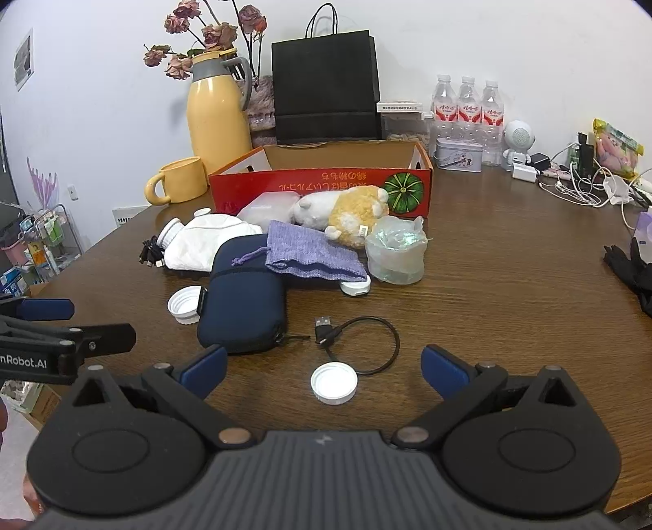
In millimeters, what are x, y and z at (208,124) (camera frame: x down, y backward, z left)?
(-318, -562, 250)

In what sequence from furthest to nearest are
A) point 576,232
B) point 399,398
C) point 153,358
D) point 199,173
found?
point 199,173
point 576,232
point 153,358
point 399,398

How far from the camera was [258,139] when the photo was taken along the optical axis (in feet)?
2.38

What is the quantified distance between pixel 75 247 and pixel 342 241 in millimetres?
1916

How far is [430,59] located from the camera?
23.24 inches

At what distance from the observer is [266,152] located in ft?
2.01

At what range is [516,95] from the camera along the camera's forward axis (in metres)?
0.57

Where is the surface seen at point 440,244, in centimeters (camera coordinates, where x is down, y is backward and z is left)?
(-3.4, -34.2, -13.6)

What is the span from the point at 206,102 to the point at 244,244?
0.45 meters

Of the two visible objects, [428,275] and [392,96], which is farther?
[392,96]

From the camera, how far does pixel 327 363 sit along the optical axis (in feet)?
0.70

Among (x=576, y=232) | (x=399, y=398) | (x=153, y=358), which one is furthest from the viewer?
(x=576, y=232)

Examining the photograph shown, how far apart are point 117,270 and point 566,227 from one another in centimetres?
67.7

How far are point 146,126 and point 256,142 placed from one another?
1.817 ft

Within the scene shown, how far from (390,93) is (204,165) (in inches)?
19.46

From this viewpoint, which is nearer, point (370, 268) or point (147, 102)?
point (370, 268)

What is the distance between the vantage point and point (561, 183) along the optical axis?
54.6 centimetres

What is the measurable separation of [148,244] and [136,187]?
1.00m

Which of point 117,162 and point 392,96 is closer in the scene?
point 392,96

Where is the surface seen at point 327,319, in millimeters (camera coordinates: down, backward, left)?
(38, -245, -1)

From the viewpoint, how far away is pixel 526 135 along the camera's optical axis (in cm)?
56.3

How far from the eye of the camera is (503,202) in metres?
0.45

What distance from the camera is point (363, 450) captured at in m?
0.05
